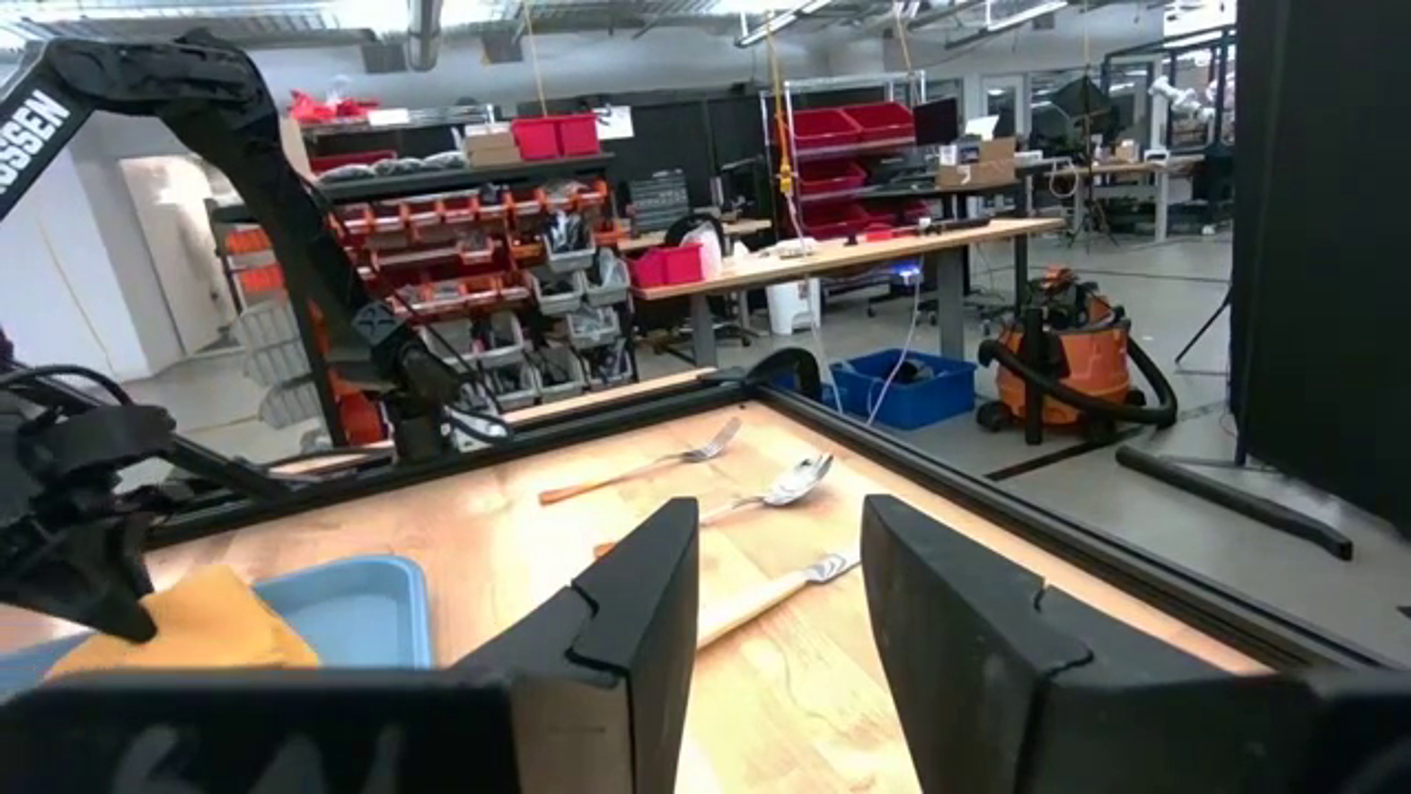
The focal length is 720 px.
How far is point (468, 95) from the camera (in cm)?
481.4
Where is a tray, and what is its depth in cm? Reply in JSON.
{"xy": [349, 603], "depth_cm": 50.0}
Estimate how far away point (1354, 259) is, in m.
1.594
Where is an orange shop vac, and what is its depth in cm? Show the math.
Position in the image: (1065, 345)
Opposite edges: (1076, 276), (1076, 428)
Apparent size = 428 - 276 = 152 px
True size ≈ 53.3 cm
Depth = focal length · true size / apparent size = 720 · 53.3 / 152 = 252.5 cm
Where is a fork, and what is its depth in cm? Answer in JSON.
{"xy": [702, 453], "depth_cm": 68.6}
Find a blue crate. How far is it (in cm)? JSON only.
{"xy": [918, 404], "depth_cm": 288.3}
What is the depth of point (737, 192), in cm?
422.6
